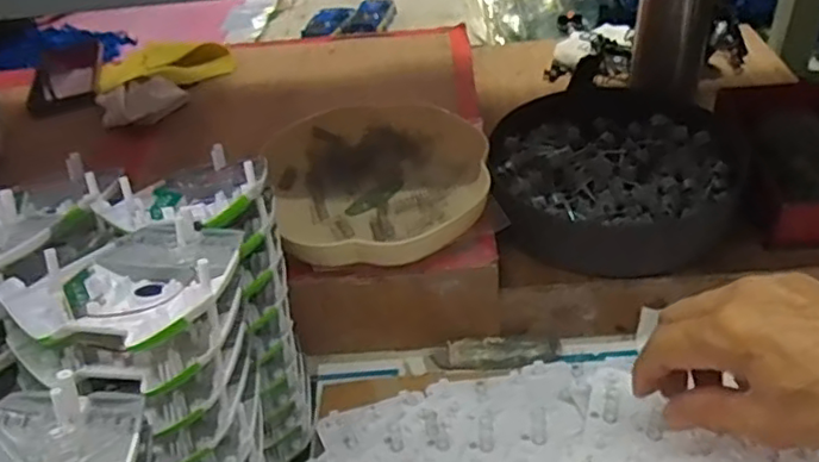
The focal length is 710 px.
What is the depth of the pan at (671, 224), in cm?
63.9
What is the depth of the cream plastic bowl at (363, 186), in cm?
61.9
